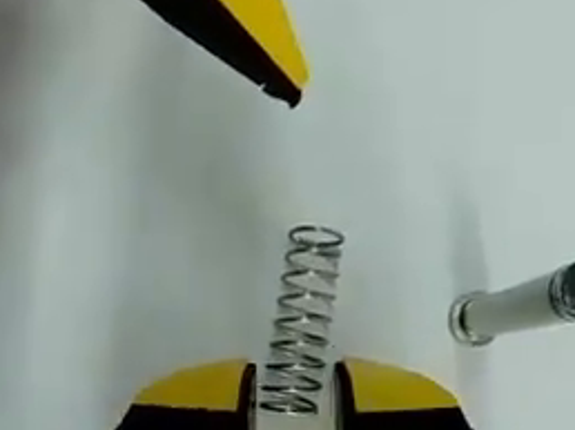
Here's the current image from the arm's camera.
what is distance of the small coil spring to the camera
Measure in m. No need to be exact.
Seen from the camera, the small coil spring lies at a depth of 0.11 m.
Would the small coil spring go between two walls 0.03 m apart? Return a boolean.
true
